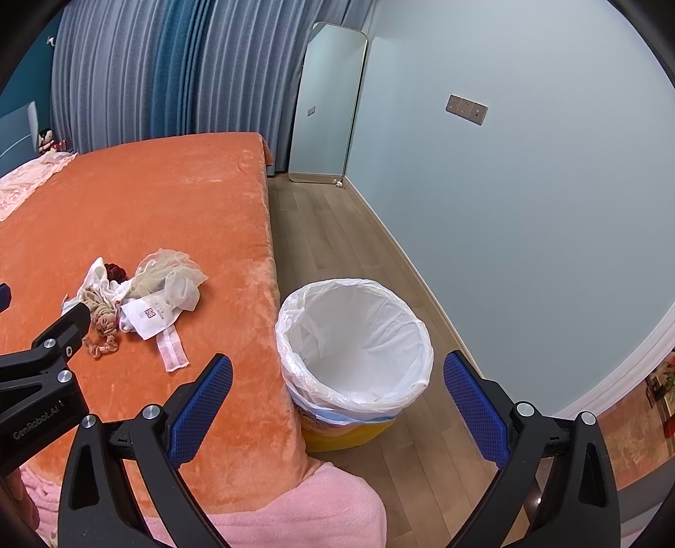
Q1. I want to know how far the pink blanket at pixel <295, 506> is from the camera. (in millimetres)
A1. approx. 221 mm

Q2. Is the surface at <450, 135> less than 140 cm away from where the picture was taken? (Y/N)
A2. Y

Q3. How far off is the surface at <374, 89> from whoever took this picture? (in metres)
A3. approx. 1.546 m

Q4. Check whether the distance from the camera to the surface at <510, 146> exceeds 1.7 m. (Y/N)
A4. N

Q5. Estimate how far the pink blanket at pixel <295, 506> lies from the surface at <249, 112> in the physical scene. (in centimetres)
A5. approx. 221.4 cm

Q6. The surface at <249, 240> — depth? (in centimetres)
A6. approx. 57.4 cm

